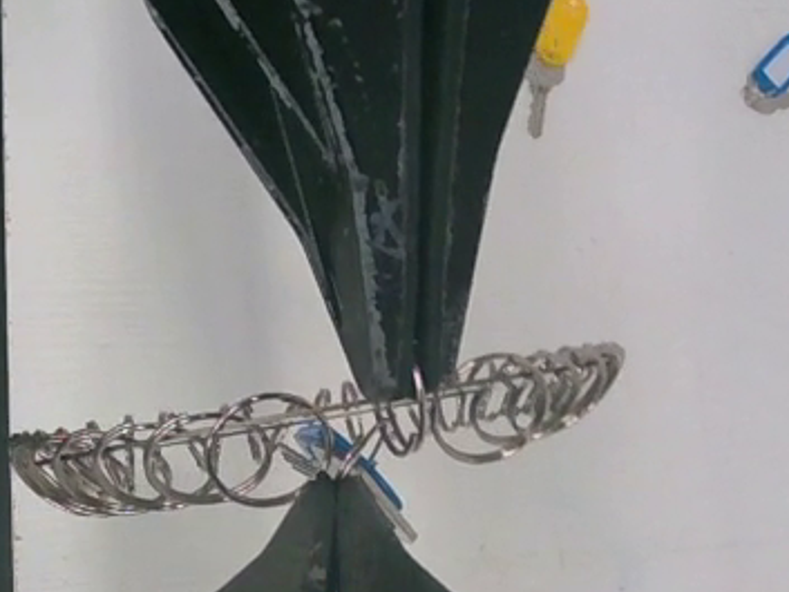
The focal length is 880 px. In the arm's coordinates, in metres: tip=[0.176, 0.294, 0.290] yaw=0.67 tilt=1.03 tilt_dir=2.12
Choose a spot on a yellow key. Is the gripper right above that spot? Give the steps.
Yellow key: at (566, 21)
Going straight down, the gripper lands at: (225, 516)
Gap right in the image: about 0.180 m
Gap up in the image: about 0.269 m
Image right, in the arm's axes = (cos(yaw), sin(yaw)) = (cos(0.67), sin(0.67)) = (0.784, 0.621)
Image up, in the arm's axes = (-sin(yaw), cos(yaw)) = (-0.621, 0.784)
Move = gap right * image right + gap up * image up = 0.180 * (0.784, 0.621) + 0.269 * (-0.621, 0.784) = (-0.026, 0.323) m
Target = tip + move = (0.176, 0.294) + (-0.026, 0.323) = (0.150, 0.617) m
Length of the move = sqrt((-0.026)^2 + 0.323^2) = 0.324 m
Lined up (within 0.02 m)? 0.324 >= 0.02, so no
